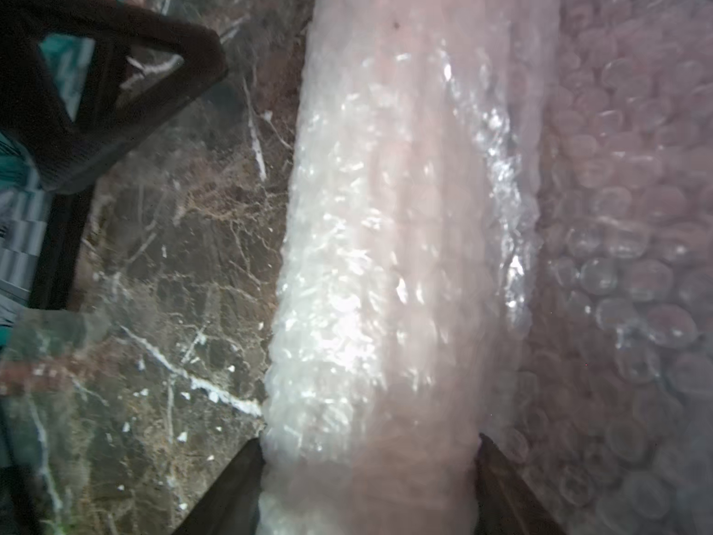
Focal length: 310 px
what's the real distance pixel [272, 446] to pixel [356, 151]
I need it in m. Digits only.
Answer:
0.075
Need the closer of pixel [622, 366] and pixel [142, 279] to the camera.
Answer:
pixel [622, 366]
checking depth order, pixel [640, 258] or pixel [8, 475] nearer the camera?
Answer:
pixel [640, 258]
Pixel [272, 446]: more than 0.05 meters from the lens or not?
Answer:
yes
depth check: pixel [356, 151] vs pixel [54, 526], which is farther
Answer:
pixel [54, 526]
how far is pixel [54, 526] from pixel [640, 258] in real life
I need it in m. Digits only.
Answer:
0.405
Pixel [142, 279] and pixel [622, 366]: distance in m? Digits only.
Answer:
0.288
